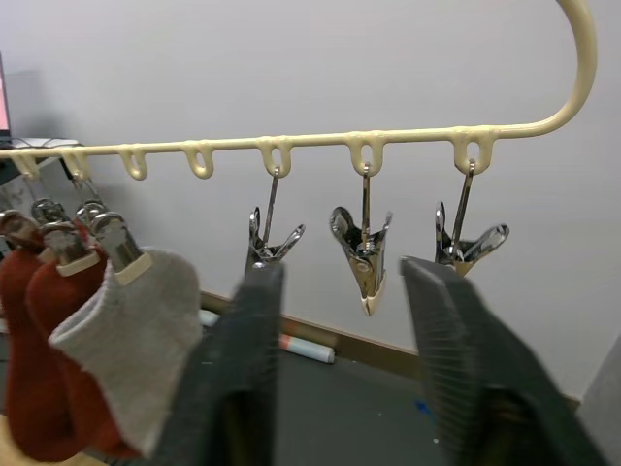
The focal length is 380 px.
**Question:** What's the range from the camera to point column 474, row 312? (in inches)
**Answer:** 2.9

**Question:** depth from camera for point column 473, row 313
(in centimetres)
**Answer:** 7.3

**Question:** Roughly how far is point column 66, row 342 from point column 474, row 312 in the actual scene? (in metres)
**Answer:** 0.215

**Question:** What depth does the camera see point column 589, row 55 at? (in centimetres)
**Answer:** 14.5

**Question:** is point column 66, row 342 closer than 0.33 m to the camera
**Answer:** Yep.

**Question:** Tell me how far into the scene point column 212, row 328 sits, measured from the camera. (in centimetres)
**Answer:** 7.5

